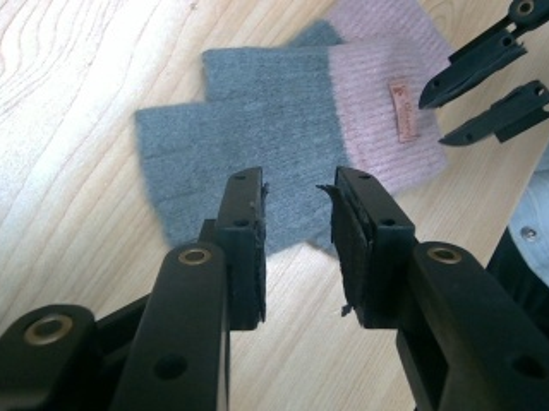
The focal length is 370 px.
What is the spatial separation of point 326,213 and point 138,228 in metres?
0.096

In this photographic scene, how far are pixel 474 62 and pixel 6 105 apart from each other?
20.3 cm

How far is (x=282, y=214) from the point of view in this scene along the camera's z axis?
0.632 feet

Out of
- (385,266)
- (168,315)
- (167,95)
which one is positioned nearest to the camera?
(168,315)

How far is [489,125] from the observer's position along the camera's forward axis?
0.483ft

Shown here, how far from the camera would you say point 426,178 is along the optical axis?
0.226 meters

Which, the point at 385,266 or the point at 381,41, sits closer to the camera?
the point at 385,266

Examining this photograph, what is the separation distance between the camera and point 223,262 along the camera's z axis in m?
0.076

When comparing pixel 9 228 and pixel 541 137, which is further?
pixel 541 137

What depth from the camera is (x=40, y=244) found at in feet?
0.544

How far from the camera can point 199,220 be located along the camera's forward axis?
0.596 ft

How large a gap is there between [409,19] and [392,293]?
206 millimetres

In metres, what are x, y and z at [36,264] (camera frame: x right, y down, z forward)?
(-0.106, 0.026, 0.165)

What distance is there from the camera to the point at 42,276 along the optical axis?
0.541 feet

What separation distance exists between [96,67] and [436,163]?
19.6cm

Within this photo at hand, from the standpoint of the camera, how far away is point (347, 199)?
98mm

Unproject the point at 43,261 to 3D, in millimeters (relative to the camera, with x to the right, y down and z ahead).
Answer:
(-103, 25, 166)

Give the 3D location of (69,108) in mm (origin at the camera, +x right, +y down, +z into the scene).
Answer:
(-97, -46, 175)

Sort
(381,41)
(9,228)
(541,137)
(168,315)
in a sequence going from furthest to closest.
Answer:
(541,137)
(381,41)
(9,228)
(168,315)

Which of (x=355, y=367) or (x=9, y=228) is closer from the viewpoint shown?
(x=9, y=228)

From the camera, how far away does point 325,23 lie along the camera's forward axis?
208 millimetres

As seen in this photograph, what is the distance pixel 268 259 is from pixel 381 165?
3.21 inches

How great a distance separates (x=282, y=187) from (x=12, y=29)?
147 mm
